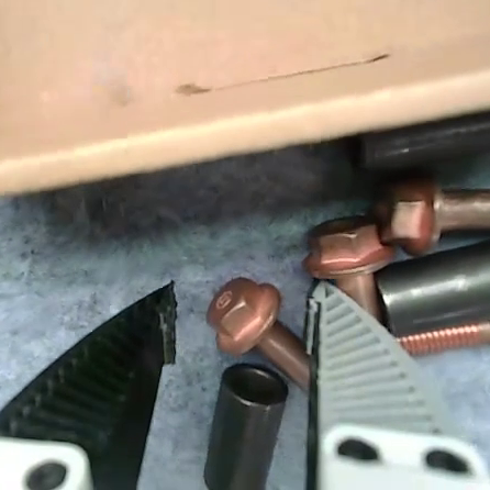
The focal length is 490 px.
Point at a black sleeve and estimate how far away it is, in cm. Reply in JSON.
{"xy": [246, 429], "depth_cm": 12.6}
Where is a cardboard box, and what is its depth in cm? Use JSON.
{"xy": [176, 140], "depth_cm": 6.6}
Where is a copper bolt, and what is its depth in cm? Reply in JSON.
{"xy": [251, 324], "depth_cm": 11.5}
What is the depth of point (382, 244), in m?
0.112
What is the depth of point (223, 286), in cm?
12.8
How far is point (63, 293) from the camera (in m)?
0.133
